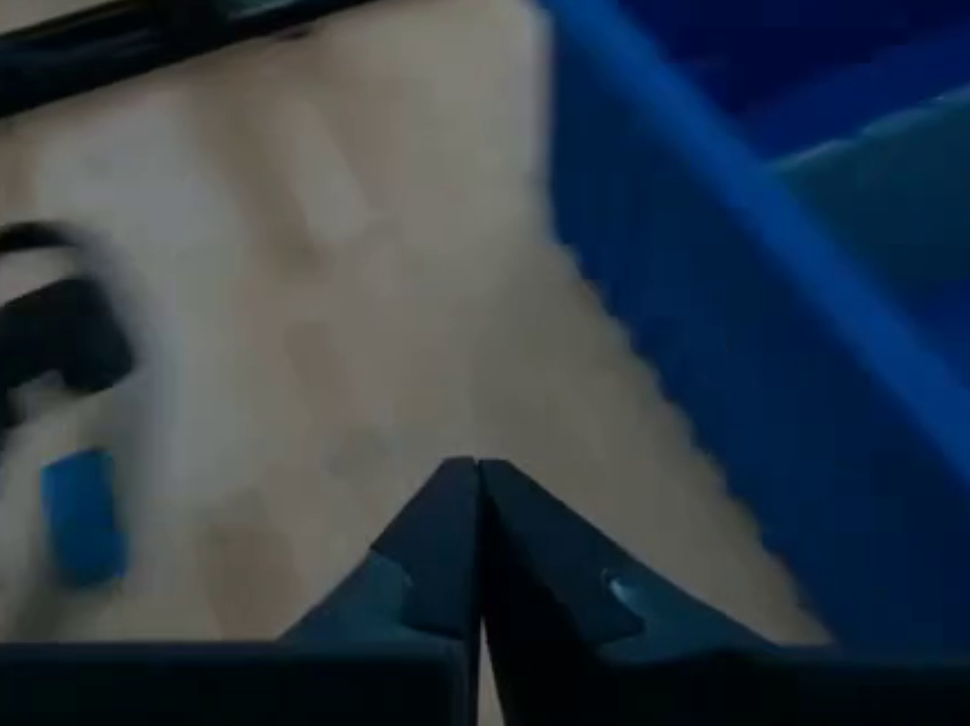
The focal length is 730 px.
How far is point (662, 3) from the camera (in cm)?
39.7
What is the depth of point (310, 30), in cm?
60.1
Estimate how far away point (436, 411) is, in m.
0.427
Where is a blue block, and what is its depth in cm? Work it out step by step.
Position in the image: (89, 542)
Edges: (71, 455), (96, 586)
Apparent size = √((96 - 71)² + (586 - 455)²) = 133 px
Real size ≈ 7.0 cm
Distance from the camera = focal length × real size / apparent size = 730 × 7.0 / 133 = 38.4 cm
